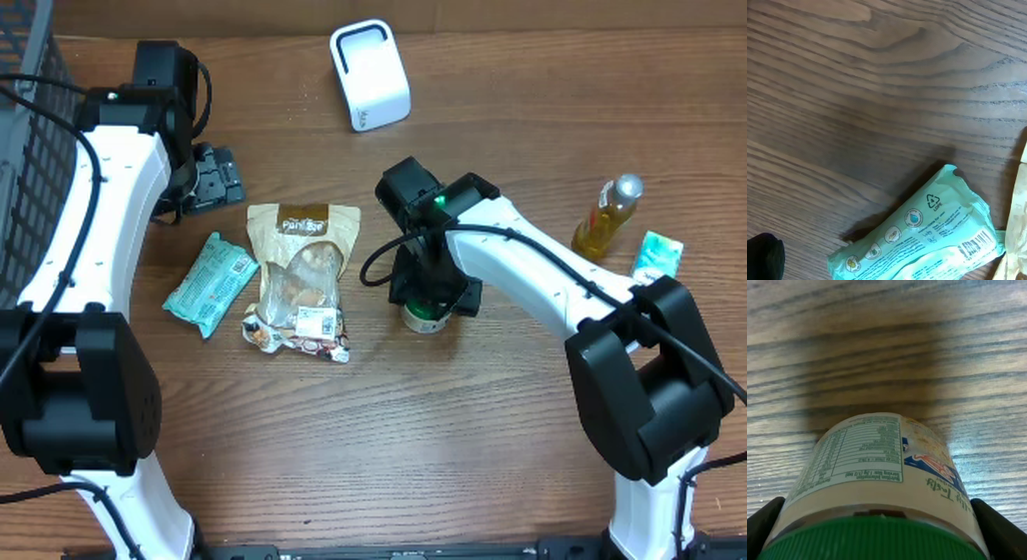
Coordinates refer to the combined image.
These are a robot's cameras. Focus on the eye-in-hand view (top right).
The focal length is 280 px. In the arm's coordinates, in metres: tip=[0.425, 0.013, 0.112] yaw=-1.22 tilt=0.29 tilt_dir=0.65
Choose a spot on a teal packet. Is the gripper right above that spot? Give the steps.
Teal packet: at (918, 246)
Where the gripper would land: (922, 170)
Gap right in the picture: about -0.001 m
Gap up in the picture: about -0.049 m
Picture right, in the arm's axes = (cos(yaw), sin(yaw)) = (cos(-1.22), sin(-1.22)) = (0.344, -0.939)
Picture up, in the arm's axes = (-sin(yaw), cos(yaw)) = (0.939, 0.344)
Move = gap right * picture right + gap up * picture up = -0.001 * (0.344, -0.939) + (-0.049) * (0.939, 0.344) = (-0.046, -0.016) m
New position = tip + move = (0.425, 0.013) + (-0.046, -0.016) = (0.379, -0.003) m
Distance to move = sqrt((-0.046)^2 + (-0.016)^2) = 0.049 m
Lined up (within 0.02 m)? 0.049 >= 0.02, so no
